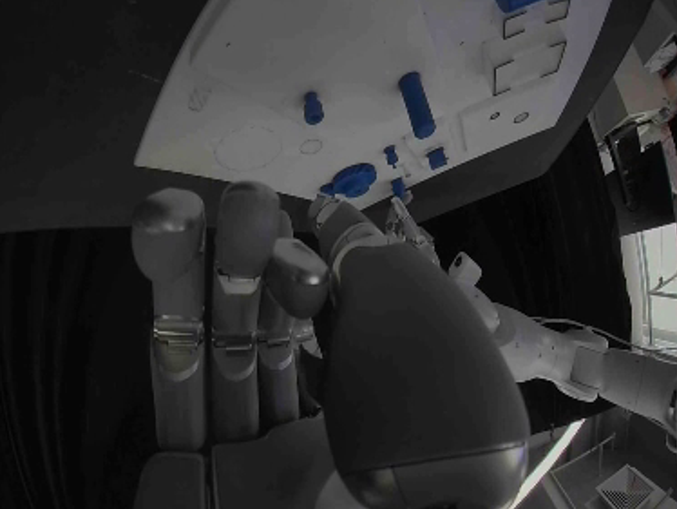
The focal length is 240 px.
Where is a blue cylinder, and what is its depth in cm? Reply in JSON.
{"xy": [422, 120], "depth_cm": 14.4}
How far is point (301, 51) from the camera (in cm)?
11.2
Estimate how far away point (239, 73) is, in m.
0.111
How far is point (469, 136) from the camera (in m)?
0.263
